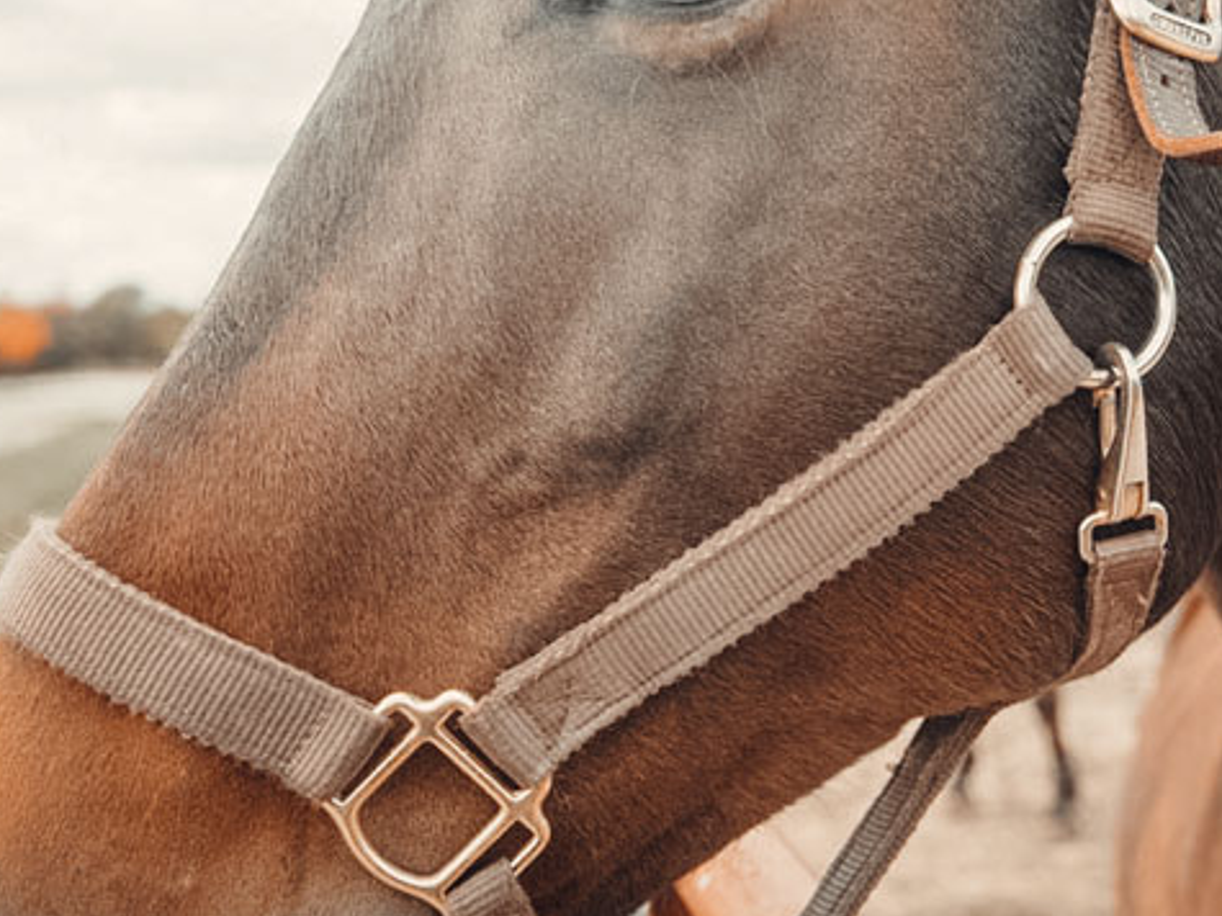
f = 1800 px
the metal buckle at pixel column 464, row 760 distance from viewpoint: 19.1 inches
the metal ring at pixel column 1151, row 266 camera range: 20.6 inches
the surface at column 641, row 392 depth (from camera): 19.7 inches
distance camera to the surface at column 760, row 451: 20.0 inches
depth at the surface at column 613, row 865: 20.4 inches
distance camera to the surface at column 762, row 423: 20.0 inches
